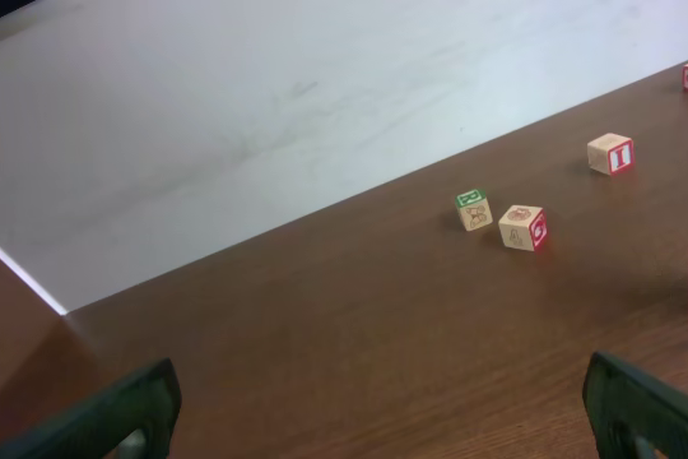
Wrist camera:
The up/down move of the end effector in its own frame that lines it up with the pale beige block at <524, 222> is 3.3 inches down.
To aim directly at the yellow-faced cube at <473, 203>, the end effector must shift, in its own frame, down.
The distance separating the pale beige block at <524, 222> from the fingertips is 11.8 inches.
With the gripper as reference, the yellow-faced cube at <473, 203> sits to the right.
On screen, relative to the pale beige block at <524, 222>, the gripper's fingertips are lower.
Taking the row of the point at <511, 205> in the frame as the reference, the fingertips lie below it.
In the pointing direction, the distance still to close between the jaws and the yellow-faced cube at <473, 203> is 12.7 inches.
